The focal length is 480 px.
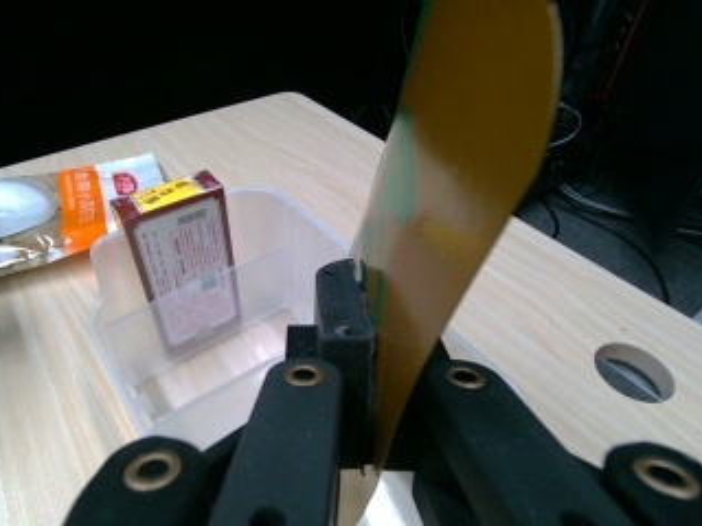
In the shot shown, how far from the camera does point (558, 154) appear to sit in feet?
5.295

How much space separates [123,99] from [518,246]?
0.652 metres

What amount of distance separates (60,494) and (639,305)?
16.73 inches

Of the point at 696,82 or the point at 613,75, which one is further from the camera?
the point at 613,75

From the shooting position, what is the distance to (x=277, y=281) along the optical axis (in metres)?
0.344

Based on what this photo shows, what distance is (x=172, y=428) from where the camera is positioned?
23.0 centimetres

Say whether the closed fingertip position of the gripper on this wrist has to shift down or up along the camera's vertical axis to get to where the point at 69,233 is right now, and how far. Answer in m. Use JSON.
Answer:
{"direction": "up", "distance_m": 0.034}

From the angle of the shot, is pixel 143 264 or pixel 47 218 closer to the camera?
pixel 143 264

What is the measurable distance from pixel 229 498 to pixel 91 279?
0.384 m

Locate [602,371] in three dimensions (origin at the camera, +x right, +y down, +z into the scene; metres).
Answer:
(0.175, 0.076, 0.350)

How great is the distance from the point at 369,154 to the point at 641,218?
4.567 feet

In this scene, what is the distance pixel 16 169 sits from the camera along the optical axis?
49.5 cm

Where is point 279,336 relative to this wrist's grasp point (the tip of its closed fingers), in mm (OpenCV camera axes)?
(-51, 45, 230)

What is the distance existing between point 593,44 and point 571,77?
4.88 inches

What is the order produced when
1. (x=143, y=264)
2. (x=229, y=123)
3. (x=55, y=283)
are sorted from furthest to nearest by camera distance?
(x=229, y=123)
(x=55, y=283)
(x=143, y=264)

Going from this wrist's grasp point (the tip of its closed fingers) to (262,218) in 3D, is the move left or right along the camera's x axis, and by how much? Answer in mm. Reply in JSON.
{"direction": "left", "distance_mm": 62}

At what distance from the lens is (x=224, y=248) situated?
294mm

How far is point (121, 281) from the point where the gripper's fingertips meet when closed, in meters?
0.229

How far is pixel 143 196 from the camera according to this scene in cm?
25.5

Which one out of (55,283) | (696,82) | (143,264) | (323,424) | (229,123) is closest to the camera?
(323,424)

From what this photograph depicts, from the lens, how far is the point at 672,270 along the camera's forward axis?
156.3cm

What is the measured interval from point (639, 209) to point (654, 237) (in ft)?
0.383

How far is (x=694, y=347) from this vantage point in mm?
366

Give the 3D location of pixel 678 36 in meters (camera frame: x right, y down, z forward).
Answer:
(0.909, -0.634, 1.412)

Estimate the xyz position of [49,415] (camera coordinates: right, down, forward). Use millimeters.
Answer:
(-191, 97, 284)

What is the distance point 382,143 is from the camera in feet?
1.891

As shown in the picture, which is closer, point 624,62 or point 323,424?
point 323,424
